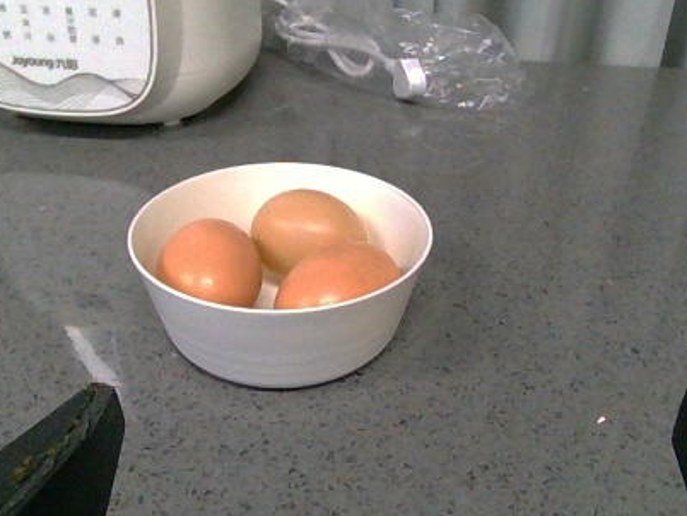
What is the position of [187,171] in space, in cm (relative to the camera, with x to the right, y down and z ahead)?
(-9.8, -5.4, 42.4)

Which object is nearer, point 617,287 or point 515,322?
point 515,322

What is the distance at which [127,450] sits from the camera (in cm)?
22.9

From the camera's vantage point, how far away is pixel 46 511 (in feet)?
0.256

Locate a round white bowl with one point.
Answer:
[281, 272]

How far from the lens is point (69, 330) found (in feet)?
0.930

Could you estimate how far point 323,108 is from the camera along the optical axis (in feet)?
1.749

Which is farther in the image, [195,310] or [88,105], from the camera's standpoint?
[88,105]

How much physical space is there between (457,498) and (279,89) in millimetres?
421

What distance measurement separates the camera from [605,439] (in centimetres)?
24.0

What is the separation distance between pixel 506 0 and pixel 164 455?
599mm

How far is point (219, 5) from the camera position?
452mm

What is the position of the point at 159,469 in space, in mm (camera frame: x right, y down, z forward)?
(-60, 69, 222)

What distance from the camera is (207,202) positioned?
0.303 meters

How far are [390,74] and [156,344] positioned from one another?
1.210ft

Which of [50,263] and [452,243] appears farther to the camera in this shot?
[452,243]

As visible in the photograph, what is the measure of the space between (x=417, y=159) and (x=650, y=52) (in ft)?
1.200

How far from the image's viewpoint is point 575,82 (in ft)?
2.016
